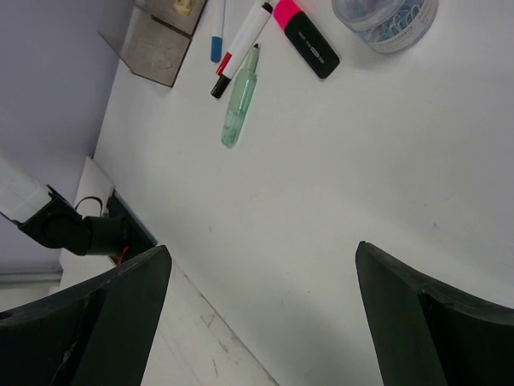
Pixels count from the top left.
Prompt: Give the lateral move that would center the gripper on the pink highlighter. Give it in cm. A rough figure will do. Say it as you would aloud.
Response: right three centimetres

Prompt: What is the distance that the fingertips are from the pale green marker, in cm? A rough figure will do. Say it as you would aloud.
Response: twenty-seven centimetres

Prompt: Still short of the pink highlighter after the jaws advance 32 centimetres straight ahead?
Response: no

